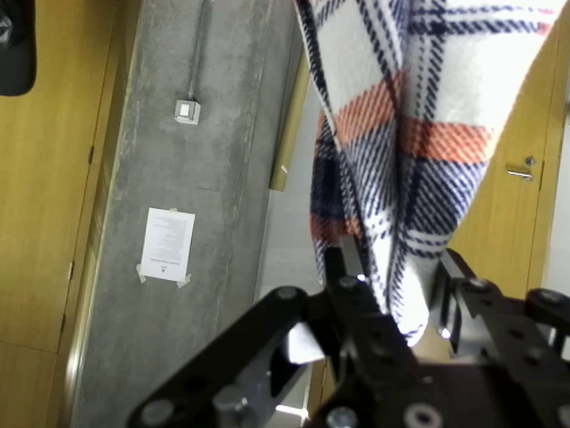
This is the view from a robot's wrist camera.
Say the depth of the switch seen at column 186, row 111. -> 1.79 m
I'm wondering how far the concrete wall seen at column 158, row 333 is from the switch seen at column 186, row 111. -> 0.96 m
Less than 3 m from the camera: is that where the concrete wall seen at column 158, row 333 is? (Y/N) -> Y
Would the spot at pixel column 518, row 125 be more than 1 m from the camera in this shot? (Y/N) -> Y
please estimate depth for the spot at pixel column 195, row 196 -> 1.80 m
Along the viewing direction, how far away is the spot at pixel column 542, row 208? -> 1.98 m
